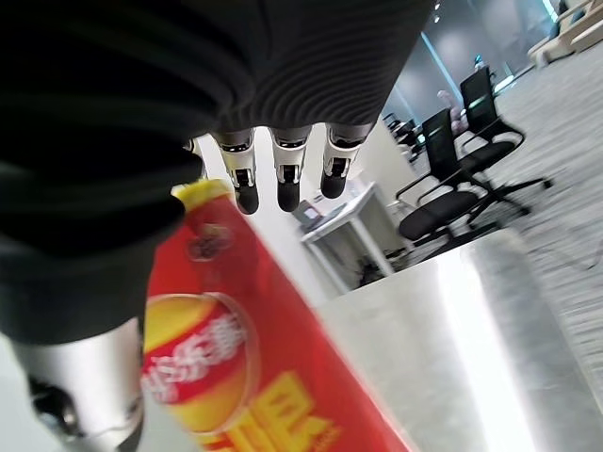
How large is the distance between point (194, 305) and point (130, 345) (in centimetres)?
4.1

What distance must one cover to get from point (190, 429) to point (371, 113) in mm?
119

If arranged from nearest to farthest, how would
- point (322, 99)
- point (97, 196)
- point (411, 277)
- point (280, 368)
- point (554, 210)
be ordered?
point (97, 196), point (322, 99), point (280, 368), point (411, 277), point (554, 210)

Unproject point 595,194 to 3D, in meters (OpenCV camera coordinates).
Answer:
(1.512, -0.221, 1.436)

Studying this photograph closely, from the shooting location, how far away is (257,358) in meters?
0.11

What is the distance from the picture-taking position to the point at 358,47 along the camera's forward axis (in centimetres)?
6.1

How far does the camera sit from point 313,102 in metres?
0.08

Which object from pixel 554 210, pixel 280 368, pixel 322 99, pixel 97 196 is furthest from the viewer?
pixel 554 210

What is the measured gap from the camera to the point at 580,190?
4.978ft

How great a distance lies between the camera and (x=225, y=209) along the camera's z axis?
116mm

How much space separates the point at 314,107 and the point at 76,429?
0.09m

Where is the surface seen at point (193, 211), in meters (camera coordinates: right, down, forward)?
(-0.035, -0.011, 0.112)

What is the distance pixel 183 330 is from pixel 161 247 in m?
0.03

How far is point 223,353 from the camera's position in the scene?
10.3cm

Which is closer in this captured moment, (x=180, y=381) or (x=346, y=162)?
(x=180, y=381)

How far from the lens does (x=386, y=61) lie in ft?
0.22

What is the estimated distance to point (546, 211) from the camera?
1569 mm

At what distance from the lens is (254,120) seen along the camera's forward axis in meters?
0.08

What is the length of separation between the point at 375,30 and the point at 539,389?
0.900 ft

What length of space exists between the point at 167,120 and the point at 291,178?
106 mm

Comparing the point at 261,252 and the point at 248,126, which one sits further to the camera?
the point at 261,252

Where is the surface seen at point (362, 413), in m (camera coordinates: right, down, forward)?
(0.030, 0.069, 0.117)
